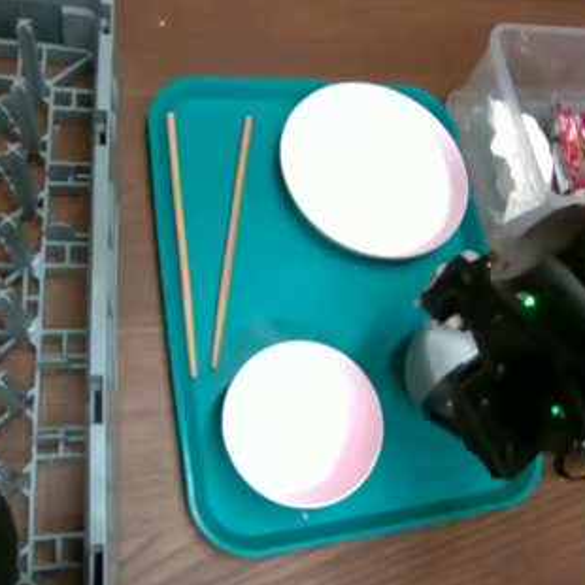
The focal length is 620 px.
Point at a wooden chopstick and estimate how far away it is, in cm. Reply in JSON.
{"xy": [244, 150], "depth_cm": 55.8}
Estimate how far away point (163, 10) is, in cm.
59.4
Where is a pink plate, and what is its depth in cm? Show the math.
Pixel: (370, 155)
Endpoints: (303, 100), (443, 240)
Span in the image = sqrt((443 - 303)^2 + (240 - 100)^2) = 198 px
Physical span: about 18.5 cm
Distance from the camera = focal length * physical span / span in the image = 620 * 18.5 / 198 = 57.9 cm
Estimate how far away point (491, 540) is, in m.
0.505
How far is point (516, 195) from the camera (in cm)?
56.1
